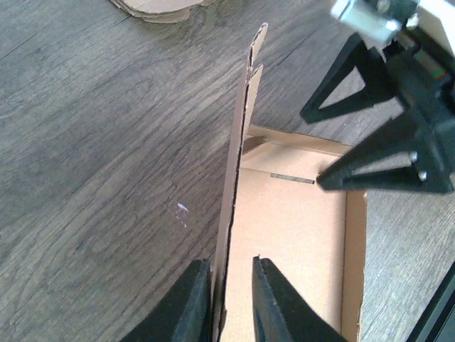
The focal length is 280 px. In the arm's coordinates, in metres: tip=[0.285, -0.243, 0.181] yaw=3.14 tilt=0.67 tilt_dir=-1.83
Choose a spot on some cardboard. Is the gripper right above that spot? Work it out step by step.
Cardboard: pixel (152, 11)
Going straight down, the gripper lands at: (196, 249)
Gap right in the image ≈ -0.049 m
Gap up in the image ≈ 0.227 m
Image right, in the arm's axes = (cos(yaw), sin(yaw)) = (cos(3.14), sin(3.14)) = (-1.000, 0.002)
Image up, in the arm's axes = (-sin(yaw), cos(yaw)) = (-0.002, -1.000)
Move = gap right × image right + gap up × image up = -0.049 × (-1.000, 0.002) + 0.227 × (-0.002, -1.000) = (0.049, -0.227) m
Target = tip + move = (0.285, -0.243) + (0.049, -0.227) = (0.334, -0.470) m
Length of the move = √(0.049² + (-0.227)²) = 0.232 m
Lined up (within 0.02 m)? 0.232 ≥ 0.02, so no
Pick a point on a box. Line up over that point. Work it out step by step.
Box: pixel (279, 216)
Going straight down, the gripper lands at: (196, 249)
Gap right in the image ≈ 0.081 m
Gap up in the image ≈ 0.029 m
Image right, in the arm's axes = (cos(yaw), sin(yaw)) = (cos(3.14), sin(3.14)) = (-1.000, 0.002)
Image up, in the arm's axes = (-sin(yaw), cos(yaw)) = (-0.002, -1.000)
Move = gap right × image right + gap up × image up = 0.081 × (-1.000, 0.002) + 0.029 × (-0.002, -1.000) = (-0.081, -0.029) m
Target = tip + move = (0.285, -0.243) + (-0.081, -0.029) = (0.204, -0.272) m
Length of the move = √((-0.081)² + (-0.029)²) = 0.086 m
Lined up already (within 0.02 m)? 0.086 ≥ 0.02, so no
